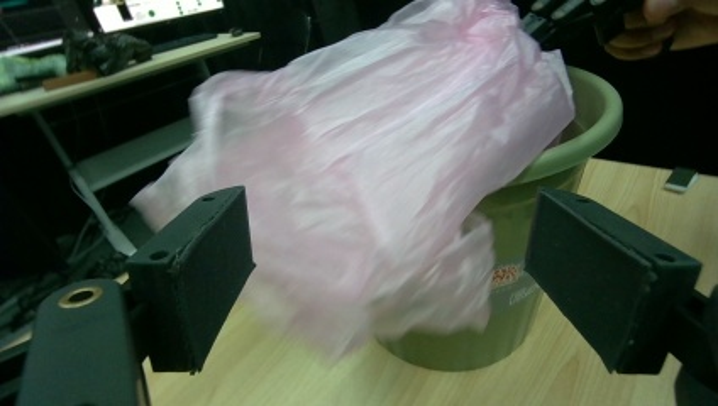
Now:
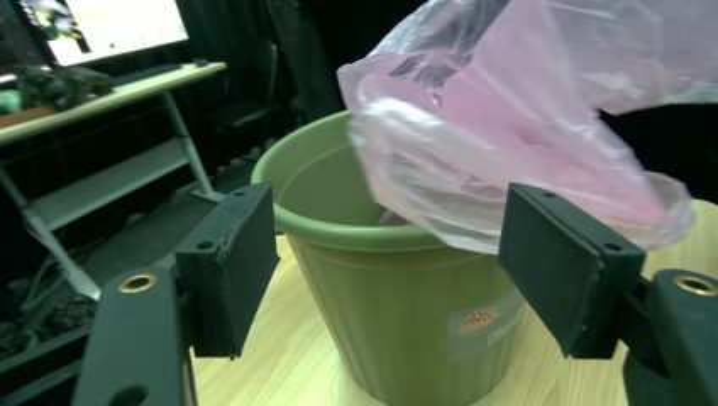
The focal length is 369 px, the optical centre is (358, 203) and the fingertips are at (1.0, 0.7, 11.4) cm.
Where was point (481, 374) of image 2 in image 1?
[500, 336]
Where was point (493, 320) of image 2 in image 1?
[516, 279]
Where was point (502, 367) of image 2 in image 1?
[521, 333]
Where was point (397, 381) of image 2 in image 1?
[415, 338]
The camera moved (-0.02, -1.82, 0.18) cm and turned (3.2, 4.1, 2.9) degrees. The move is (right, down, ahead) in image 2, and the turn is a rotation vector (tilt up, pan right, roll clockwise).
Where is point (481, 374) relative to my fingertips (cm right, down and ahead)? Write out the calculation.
Match in image 1: (500, 336)
Lens distortion: small
Without the rotation = (500, 336) rotated by (-3.2, -4.1, -2.9) degrees = (480, 349)
Parallax in y = 349 − 374 = -25 px
Pixels from centre = 349 − 203 = 146 px
Depth = (focal length × move down − pixels from centre × move ahead) ÷ parallax = (369 × (-1.82) − 146 × 0.18) ÷ (-25) = (-671.58 − 26.28) ÷ (-25) = -697.86 ÷ (-25) = 27.9 cm
Right of the camera ≈ 9.4 cm
Down from the camera ≈ 13.1 cm
From the fingertips = (right, down, depth) − fingertips = (9.4, 13.1, 27.9) − (1.0, 0.7, 11.4) = (8.4, 12.4, 16.5) cm
Is that point where the fingertips would close? no
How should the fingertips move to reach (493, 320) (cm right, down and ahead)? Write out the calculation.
Match in image 1: (516, 279)
Lens distortion: small
Without the rotation = (516, 279) rotated by (-3.2, -4.1, -2.9) degrees = (491, 291)
Parallax in y = 291 − 320 = -29 px
Pixels from centre = 291 − 203 = 88 px
Depth = (focal length × move down − pixels from centre × move ahead) ÷ parallax = (369 × (-1.82) − 88 × 0.18) ÷ (-29) = (-671.58 − 15.84) ÷ (-29) = -687.42 ÷ (-29) = 23.7 cm
Right of the camera = (x − centre x) × depth ÷ focal length = (493 − 358) × 23.7 ÷ 369 = 8.7 cm
Down from the camera = (y − centre y) × depth ÷ focal length = (320 − 203) × 23.7 ÷ 369 = 7.5 cm
From the fingertips = (right, down, depth) − fingertips = (8.7, 7.5, 23.7) − (1.0, 0.7, 11.4) = (7.7, 6.8, 12.3) cm
Is that point where the fingertips would close? no
